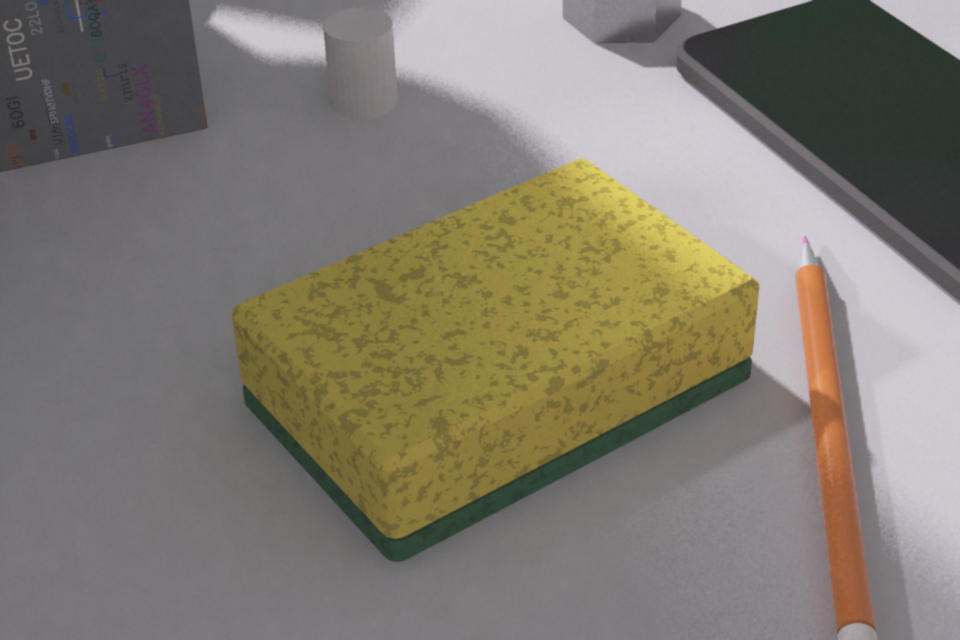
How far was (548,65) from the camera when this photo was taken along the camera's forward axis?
50.7 centimetres

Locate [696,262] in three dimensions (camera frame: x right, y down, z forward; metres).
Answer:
(0.049, -0.013, 0.380)

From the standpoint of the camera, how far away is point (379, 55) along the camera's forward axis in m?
0.475

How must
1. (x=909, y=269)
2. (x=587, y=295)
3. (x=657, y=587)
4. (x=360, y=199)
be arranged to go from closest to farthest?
(x=657, y=587) < (x=587, y=295) < (x=909, y=269) < (x=360, y=199)

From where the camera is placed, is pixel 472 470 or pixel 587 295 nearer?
pixel 472 470

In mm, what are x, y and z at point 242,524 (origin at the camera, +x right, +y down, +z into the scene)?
(-51, 44, 360)

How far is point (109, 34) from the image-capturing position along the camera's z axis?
455 millimetres

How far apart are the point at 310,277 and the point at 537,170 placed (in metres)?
0.104

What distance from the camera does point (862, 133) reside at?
1.504 feet

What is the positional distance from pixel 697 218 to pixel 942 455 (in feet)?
0.334

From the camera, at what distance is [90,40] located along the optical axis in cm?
45.4

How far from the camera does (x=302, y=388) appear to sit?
0.353 metres

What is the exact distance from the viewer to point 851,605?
0.329m

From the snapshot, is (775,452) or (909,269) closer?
(775,452)

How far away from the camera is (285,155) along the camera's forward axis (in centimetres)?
47.2

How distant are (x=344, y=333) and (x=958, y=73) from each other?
0.710 feet

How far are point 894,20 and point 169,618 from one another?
0.292m
